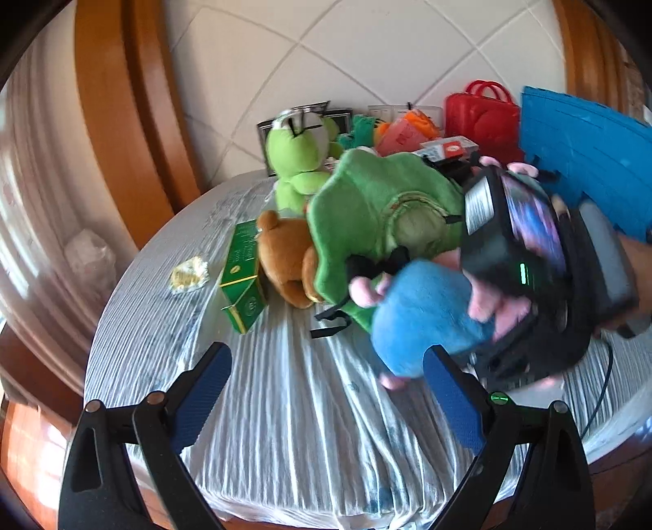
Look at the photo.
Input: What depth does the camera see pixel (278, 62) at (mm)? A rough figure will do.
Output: 559 millimetres.
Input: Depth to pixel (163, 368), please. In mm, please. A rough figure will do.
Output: 265 millimetres.
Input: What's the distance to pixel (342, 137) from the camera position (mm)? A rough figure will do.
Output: 482 millimetres.
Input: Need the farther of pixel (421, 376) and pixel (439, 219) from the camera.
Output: Pixel (439, 219).
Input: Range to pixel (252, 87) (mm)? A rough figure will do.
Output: 611 millimetres.
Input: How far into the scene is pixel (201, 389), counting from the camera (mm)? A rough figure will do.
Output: 83 millimetres.
